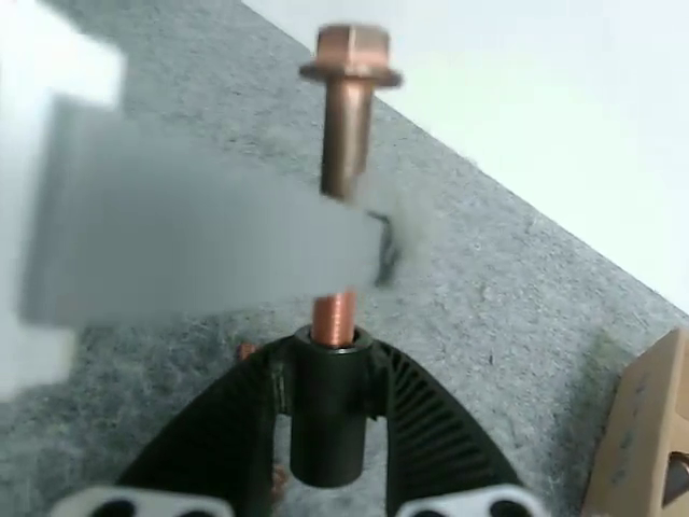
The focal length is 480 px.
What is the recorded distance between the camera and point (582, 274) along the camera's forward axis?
405mm

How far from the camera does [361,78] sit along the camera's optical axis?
10.2 centimetres

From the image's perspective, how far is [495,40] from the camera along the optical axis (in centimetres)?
43.2

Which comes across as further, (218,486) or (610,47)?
(610,47)

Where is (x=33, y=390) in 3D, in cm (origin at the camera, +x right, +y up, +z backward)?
(-12.5, -5.1, -18.7)

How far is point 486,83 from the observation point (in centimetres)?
45.2

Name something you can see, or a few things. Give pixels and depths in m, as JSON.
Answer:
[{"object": "black sleeve", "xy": [323, 425], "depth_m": 0.119}]

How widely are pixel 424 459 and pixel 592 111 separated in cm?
40.2

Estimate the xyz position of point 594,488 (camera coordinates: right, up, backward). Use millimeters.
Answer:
(117, -113, -241)

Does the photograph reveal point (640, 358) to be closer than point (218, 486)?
No

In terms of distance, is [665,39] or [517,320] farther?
[665,39]

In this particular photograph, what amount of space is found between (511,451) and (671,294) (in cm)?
27.1

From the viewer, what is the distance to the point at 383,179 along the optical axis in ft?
1.316

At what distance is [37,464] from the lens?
170mm

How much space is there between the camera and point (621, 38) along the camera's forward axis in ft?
1.237

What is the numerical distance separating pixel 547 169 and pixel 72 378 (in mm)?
404

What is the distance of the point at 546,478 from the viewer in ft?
0.795

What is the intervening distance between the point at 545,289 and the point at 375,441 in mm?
207
